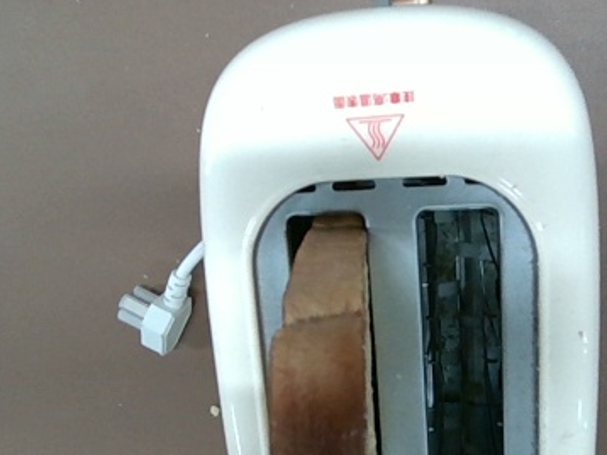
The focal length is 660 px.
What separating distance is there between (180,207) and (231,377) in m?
0.184

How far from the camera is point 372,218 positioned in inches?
8.07

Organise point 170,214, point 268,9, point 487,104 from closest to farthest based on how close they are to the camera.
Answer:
1. point 487,104
2. point 268,9
3. point 170,214

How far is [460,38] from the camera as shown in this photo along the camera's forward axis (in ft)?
0.616

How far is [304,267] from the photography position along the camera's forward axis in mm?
164

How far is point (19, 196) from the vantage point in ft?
1.344

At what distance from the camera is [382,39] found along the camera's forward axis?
0.629 feet

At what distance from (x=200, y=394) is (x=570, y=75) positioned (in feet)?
0.995

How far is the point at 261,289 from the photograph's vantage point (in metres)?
0.216

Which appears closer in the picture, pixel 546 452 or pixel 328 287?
pixel 328 287

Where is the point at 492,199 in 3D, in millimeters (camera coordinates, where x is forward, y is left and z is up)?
(195, -57, 8)

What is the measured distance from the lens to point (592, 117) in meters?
0.331

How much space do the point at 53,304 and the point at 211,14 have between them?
7.95 inches

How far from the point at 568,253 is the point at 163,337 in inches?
9.90

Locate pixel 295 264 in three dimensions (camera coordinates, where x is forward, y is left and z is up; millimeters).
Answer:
(165, 2, -9)

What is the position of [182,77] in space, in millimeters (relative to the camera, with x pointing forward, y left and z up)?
(373, 66, 83)

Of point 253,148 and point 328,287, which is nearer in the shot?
point 328,287

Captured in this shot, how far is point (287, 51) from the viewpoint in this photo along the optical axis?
19.9 cm

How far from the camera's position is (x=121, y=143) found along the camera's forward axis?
1.276ft

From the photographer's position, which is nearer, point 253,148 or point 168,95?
point 253,148

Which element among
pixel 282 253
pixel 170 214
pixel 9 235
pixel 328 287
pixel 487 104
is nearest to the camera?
pixel 328 287

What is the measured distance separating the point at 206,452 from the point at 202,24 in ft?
0.848

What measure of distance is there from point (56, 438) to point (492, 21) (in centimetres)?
38.7
